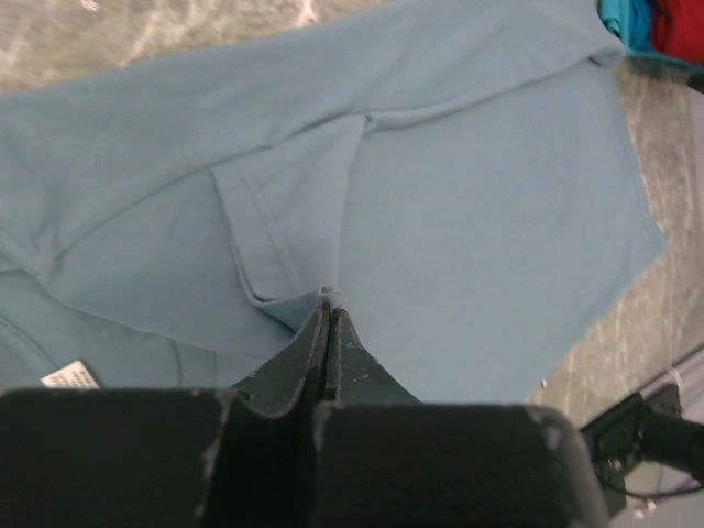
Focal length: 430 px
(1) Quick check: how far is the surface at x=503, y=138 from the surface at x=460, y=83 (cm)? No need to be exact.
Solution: around 7 cm
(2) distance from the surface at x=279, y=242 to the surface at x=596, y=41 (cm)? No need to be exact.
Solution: around 44 cm
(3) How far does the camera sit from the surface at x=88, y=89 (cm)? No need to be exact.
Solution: around 25 cm
